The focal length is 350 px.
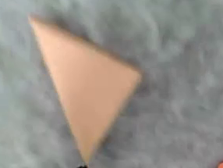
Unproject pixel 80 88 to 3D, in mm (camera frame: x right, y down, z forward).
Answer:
(-8, 1, 98)

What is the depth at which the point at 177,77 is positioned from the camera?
0.098 meters

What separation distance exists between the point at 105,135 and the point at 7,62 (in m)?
0.036

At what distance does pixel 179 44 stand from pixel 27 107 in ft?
0.154

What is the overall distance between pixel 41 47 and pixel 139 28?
0.026 metres

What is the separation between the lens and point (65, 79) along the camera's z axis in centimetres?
9.7

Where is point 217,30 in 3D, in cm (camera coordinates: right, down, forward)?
(2.7, -1.3, 9.3)

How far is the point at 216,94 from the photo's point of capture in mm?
100

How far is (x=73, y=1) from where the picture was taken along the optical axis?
92mm

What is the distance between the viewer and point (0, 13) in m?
0.094

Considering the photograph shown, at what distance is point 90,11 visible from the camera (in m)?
0.093

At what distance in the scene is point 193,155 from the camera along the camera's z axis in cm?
10.8

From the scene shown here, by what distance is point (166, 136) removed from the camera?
106 millimetres
